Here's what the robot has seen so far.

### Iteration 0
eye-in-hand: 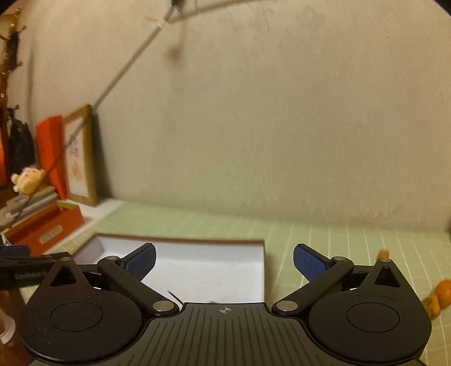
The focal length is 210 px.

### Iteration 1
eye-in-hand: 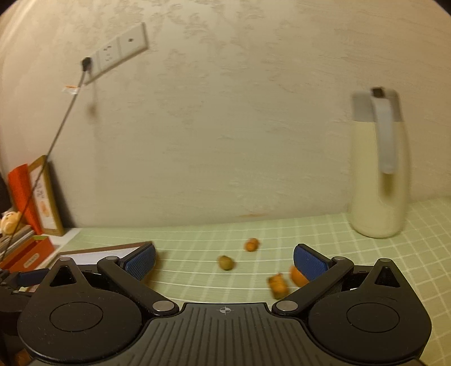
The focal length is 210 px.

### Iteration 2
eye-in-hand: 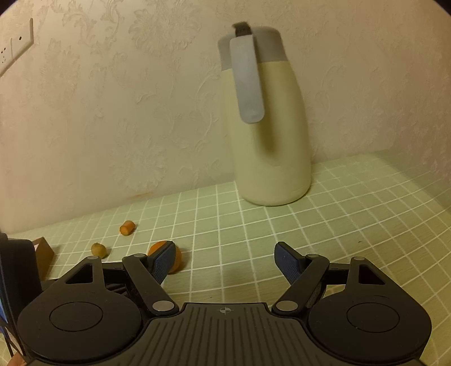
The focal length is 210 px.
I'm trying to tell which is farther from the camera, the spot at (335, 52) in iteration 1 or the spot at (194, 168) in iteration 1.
Looks like the spot at (194, 168) in iteration 1.

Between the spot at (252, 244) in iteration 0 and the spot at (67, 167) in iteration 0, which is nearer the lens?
The spot at (252, 244) in iteration 0 is closer to the camera.

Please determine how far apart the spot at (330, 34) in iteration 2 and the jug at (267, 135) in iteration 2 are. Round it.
Best guess: 30 cm.

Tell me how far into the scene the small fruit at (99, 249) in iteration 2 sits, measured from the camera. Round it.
Approximately 29 cm.

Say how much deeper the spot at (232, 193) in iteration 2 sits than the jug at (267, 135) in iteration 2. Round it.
Roughly 13 cm.

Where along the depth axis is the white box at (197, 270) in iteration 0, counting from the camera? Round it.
About 31 cm.

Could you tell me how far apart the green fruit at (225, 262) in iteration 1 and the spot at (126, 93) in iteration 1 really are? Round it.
48 cm

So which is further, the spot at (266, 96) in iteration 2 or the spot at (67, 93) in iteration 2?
The spot at (67, 93) in iteration 2 is further away.

